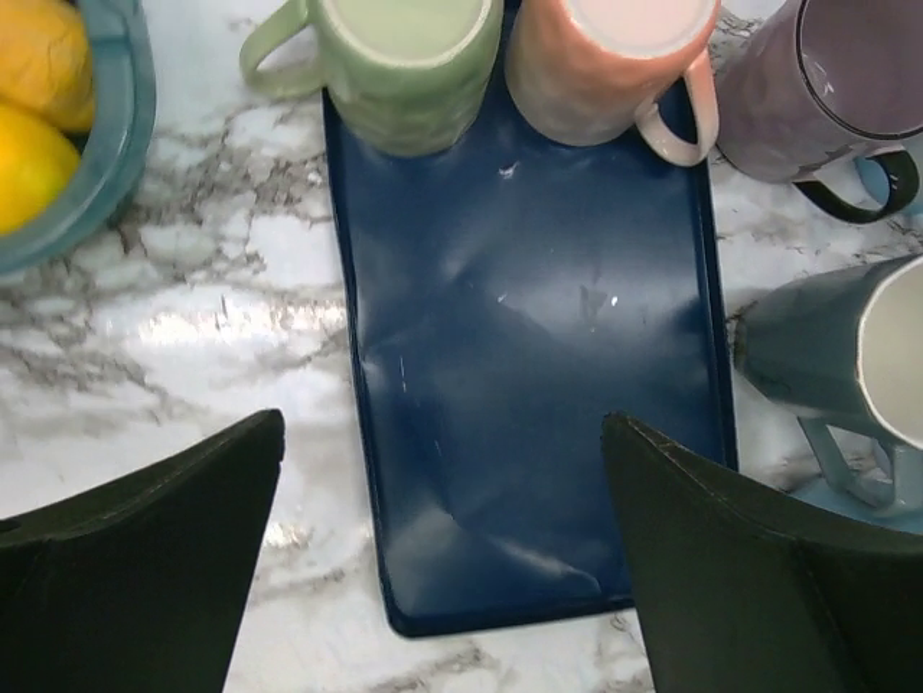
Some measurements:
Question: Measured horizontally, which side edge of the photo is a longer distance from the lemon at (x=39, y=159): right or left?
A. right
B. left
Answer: A

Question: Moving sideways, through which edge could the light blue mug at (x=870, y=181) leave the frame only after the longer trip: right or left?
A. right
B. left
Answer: B

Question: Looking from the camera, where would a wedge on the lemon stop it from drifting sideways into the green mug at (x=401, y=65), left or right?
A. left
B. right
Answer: B

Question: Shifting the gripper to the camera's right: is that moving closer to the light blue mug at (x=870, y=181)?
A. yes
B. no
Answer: A

